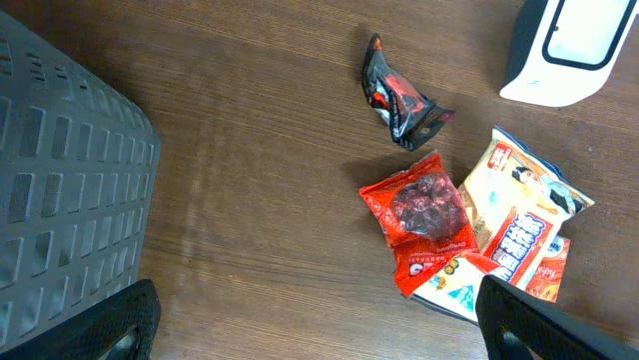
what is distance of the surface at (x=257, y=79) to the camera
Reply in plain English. It's roughly 39.4 centimetres from the lens.
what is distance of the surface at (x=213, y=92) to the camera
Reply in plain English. It's roughly 39.2 centimetres from the lens.
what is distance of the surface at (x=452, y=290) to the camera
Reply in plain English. It's roughly 36.5 centimetres from the lens.
